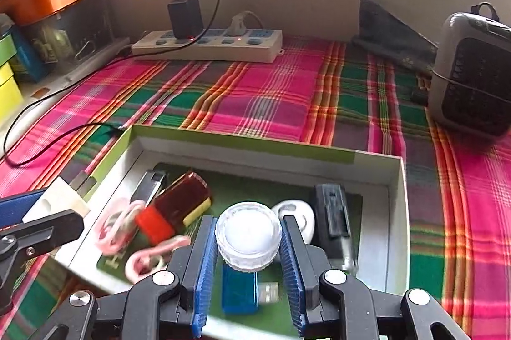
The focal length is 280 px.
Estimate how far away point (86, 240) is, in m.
0.201
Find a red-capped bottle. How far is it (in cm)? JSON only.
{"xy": [184, 201], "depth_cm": 19.1}
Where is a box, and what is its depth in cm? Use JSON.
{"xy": [369, 178], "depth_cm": 20.9}
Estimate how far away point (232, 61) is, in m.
0.401
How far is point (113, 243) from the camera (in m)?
0.180
